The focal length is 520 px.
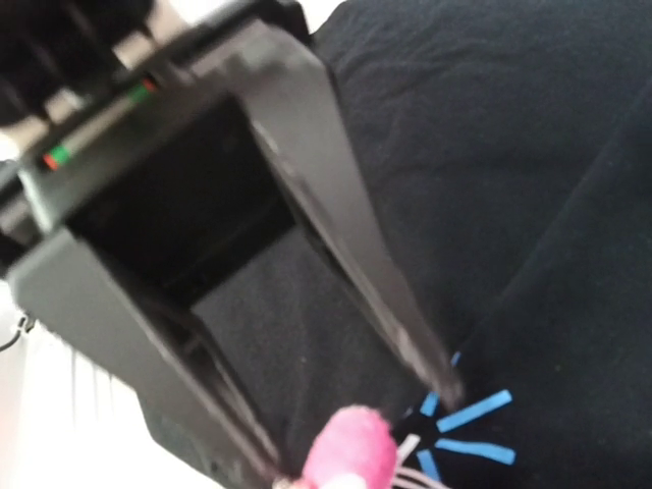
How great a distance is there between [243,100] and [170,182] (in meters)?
0.026

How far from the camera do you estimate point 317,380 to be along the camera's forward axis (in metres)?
0.220

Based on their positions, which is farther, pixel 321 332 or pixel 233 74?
pixel 321 332

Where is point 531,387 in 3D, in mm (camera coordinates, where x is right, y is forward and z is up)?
(68, 159, -46)

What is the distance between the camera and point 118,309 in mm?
94

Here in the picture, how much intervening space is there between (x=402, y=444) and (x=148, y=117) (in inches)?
5.38

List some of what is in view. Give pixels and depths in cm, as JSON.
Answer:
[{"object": "brooch", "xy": [351, 453], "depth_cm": 8.3}]

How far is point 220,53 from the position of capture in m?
0.115

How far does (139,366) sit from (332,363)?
5.38 inches

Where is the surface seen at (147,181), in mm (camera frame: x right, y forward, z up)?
(-38, 111, 14)

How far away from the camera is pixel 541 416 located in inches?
5.97

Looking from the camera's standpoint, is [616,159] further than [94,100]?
Yes

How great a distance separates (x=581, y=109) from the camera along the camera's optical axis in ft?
0.674

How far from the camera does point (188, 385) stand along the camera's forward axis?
0.094m

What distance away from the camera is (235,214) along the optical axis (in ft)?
0.446

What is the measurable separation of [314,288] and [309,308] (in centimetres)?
1.1

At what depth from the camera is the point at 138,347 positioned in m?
0.093

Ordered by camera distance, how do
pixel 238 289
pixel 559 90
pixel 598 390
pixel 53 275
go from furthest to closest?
pixel 238 289, pixel 559 90, pixel 598 390, pixel 53 275
